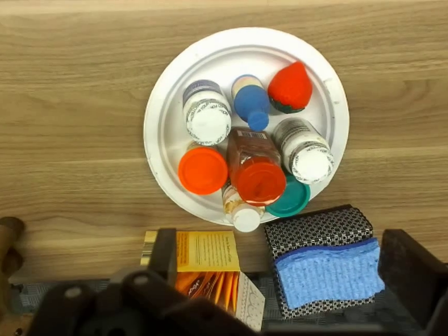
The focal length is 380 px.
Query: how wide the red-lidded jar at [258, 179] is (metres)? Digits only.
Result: 0.05
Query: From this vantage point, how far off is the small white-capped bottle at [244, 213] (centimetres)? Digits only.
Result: 37
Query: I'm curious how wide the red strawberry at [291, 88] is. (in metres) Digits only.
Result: 0.04
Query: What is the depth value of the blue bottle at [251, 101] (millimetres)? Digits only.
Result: 348
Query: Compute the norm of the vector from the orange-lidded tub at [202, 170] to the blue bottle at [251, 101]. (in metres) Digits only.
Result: 0.09
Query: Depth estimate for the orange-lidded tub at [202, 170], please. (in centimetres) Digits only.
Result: 39
